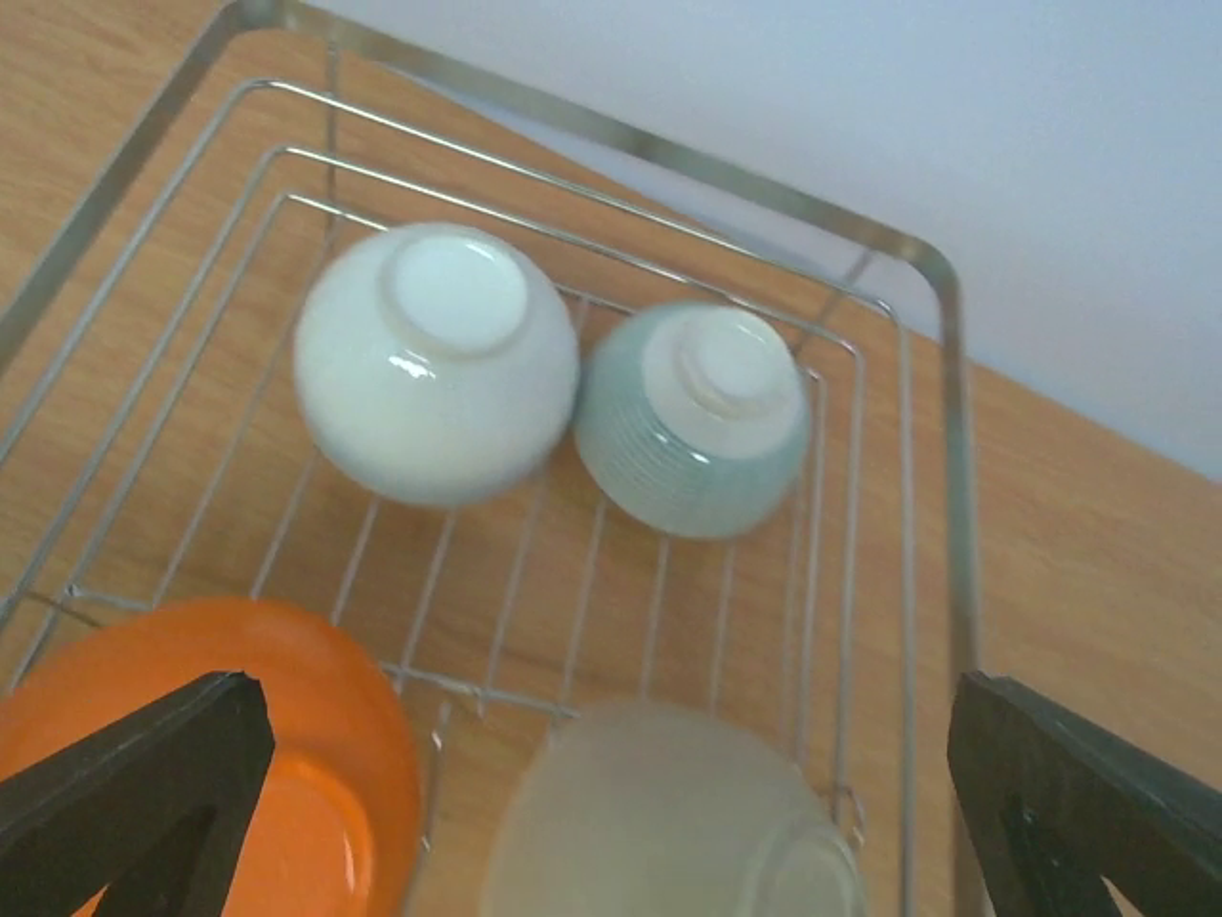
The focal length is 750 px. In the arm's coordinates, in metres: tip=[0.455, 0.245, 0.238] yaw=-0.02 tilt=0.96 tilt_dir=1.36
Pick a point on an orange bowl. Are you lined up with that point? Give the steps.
Orange bowl: at (333, 835)
Spot straight below the gripper: (457, 803)
Gap right in the image ≈ -0.037 m
Gap up in the image ≈ -0.013 m
Image right, in the arm's axes = (cos(yaw), sin(yaw)) = (cos(-0.02), sin(-0.02)) = (1.000, -0.020)
Image up, in the arm's axes = (-sin(yaw), cos(yaw)) = (0.020, 1.000)
Move = gap right · image right + gap up · image up = -0.037 · (1.000, -0.020) + (-0.013) · (0.020, 1.000) = (-0.037, -0.012) m
Target = tip + move = (0.455, 0.245) + (-0.037, -0.012) = (0.418, 0.233) m
Distance to move = √((-0.037)² + (-0.012)²) = 0.039 m
Lined up (within 0.02 m)? 0.039 ≥ 0.02, so no
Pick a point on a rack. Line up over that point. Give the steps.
Rack: at (180, 501)
Spot straight below the gripper: (457, 803)
Gap right in the image ≈ -0.122 m
Gap up in the image ≈ 0.109 m
Image right, in the arm's axes = (cos(yaw), sin(yaw)) = (cos(-0.02), sin(-0.02)) = (1.000, -0.020)
Image up, in the arm's axes = (-sin(yaw), cos(yaw)) = (0.020, 1.000)
Move = gap right · image right + gap up · image up = -0.122 · (1.000, -0.020) + 0.109 · (0.020, 1.000) = (-0.120, 0.111) m
Target = tip + move = (0.455, 0.245) + (-0.120, 0.111) = (0.335, 0.356) m
Distance to move = √((-0.120)² + 0.111²) = 0.163 m
Lined up before moving (within 0.02 m)? 0.163 ≥ 0.02, so no
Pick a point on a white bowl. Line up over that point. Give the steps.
White bowl: at (434, 344)
Spot straight below the gripper: (457, 803)
Gap right in the image ≈ -0.030 m
Gap up in the image ≈ 0.145 m
Image right, in the arm's axes = (cos(yaw), sin(yaw)) = (cos(-0.02), sin(-0.02)) = (1.000, -0.020)
Image up, in the arm's axes = (-sin(yaw), cos(yaw)) = (0.020, 1.000)
Move = gap right · image right + gap up · image up = -0.030 · (1.000, -0.020) + 0.145 · (0.020, 1.000) = (-0.027, 0.146) m
Target = tip + move = (0.455, 0.245) + (-0.027, 0.146) = (0.428, 0.391) m
Distance to move = √((-0.027)² + 0.146²) = 0.148 m
Lined up before moving (within 0.02 m)? 0.148 ≥ 0.02, so no
